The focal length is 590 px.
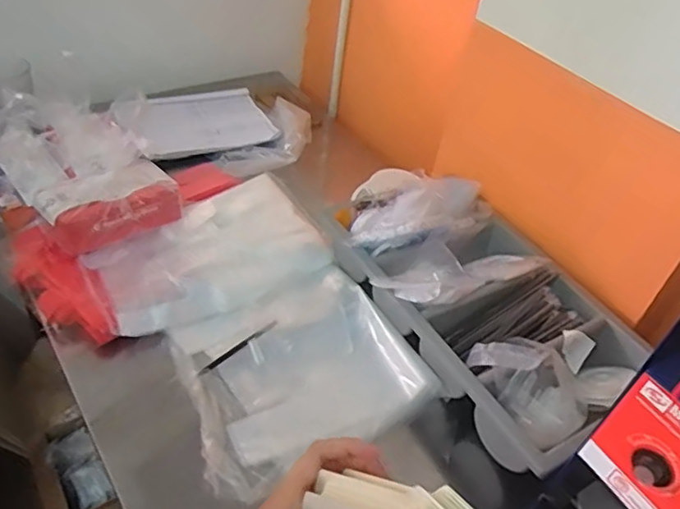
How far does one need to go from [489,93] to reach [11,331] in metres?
1.290

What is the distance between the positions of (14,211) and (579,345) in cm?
87.4

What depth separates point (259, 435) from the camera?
2.429ft

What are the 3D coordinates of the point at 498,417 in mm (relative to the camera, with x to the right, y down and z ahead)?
(210, 216, 789)

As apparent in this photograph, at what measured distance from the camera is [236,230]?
0.970 m

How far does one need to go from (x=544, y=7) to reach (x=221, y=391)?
2.273ft

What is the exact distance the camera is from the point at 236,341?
0.821 m

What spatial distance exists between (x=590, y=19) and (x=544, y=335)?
17.14 inches

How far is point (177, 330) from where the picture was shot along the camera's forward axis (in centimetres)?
83.9

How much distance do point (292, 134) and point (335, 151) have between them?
37.0cm

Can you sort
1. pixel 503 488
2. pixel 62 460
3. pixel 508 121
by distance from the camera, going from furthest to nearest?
pixel 62 460 → pixel 508 121 → pixel 503 488

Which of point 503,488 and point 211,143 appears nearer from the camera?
point 503,488

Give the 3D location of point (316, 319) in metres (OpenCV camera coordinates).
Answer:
(-0.034, 0.096, 0.875)

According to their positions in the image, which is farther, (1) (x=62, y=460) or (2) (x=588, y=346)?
(1) (x=62, y=460)

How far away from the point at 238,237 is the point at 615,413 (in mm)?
625

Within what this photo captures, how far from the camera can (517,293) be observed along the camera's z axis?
2.859ft

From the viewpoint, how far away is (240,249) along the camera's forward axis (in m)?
0.935

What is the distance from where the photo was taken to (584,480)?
595 mm

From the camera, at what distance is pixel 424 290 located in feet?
2.634

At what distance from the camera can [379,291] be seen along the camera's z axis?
3.012 ft

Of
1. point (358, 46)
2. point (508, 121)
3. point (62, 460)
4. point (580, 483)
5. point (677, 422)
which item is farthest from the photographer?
point (358, 46)

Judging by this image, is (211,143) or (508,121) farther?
(211,143)

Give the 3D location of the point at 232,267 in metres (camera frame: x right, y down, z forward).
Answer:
(-0.163, 0.019, 0.899)
